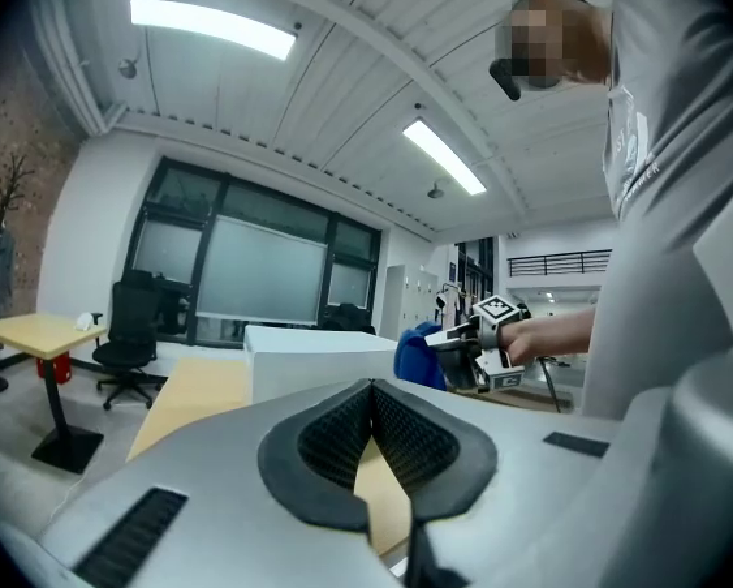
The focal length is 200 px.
What's the length of the vector from the spot at column 310, row 158 to the spot at column 314, row 262, in m?
=> The spot at column 310, row 158 and the spot at column 314, row 262 sit about 1.53 meters from each other.
What's the length of the vector from the spot at column 525, row 396 to the spot at column 447, row 307, in m?
=> The spot at column 525, row 396 and the spot at column 447, row 307 sit about 2.24 meters from each other.
What's the length of the vector from the spot at column 231, row 142 to the spot at column 341, row 292, in m?
=> The spot at column 231, row 142 and the spot at column 341, row 292 sit about 2.70 meters from each other.
